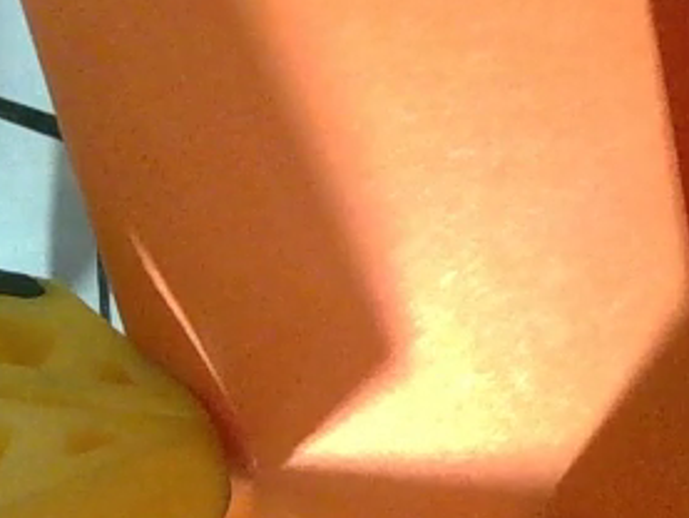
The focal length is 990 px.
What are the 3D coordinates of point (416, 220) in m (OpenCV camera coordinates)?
(0.007, -0.004, 0.095)

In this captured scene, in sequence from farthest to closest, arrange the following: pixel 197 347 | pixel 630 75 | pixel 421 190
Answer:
pixel 197 347 → pixel 421 190 → pixel 630 75

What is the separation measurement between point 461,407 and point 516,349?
0.011m

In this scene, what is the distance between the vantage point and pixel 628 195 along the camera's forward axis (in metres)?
0.076

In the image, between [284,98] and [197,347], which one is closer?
[284,98]

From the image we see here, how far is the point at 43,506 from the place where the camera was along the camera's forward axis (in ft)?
0.384

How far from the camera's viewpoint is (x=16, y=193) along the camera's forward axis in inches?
7.53

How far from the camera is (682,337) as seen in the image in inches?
2.97

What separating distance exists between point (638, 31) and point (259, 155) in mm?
50

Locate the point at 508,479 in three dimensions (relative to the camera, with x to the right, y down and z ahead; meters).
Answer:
(0.016, 0.021, 0.095)

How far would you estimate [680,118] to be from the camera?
2.80 inches

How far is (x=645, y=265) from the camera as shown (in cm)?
7.7

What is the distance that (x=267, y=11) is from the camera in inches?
4.03

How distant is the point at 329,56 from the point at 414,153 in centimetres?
1.4

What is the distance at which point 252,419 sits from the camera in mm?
127

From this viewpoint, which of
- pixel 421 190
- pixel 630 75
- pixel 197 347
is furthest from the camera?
pixel 197 347

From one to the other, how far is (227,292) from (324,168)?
0.087ft

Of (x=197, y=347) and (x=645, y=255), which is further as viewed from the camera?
(x=197, y=347)

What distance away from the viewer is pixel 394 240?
0.322ft

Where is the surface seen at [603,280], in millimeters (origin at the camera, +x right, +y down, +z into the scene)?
(22, 2, 80)

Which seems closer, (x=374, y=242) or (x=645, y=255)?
(x=645, y=255)
